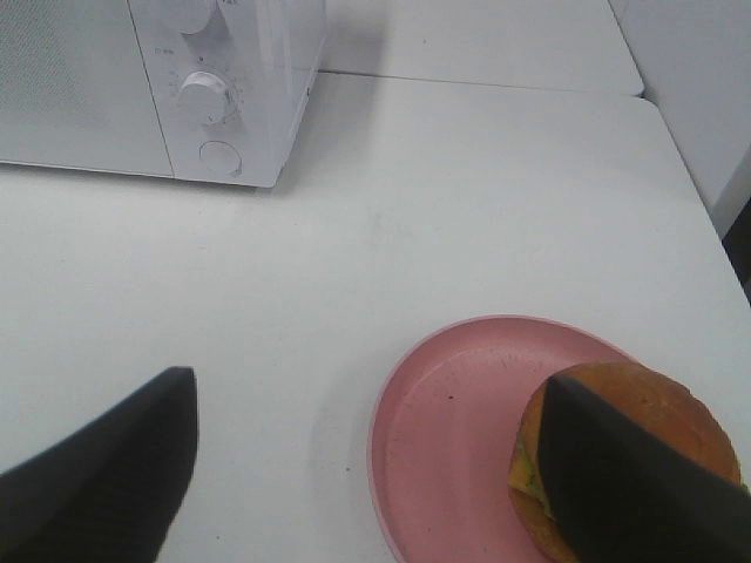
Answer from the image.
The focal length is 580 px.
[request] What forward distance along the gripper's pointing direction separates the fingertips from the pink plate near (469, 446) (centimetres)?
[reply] 20.4 cm
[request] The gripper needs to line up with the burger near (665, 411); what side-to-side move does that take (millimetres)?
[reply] Right: 144 mm
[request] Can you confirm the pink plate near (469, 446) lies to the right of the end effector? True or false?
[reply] True
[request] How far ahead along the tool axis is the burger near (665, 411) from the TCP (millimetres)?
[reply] 139 mm
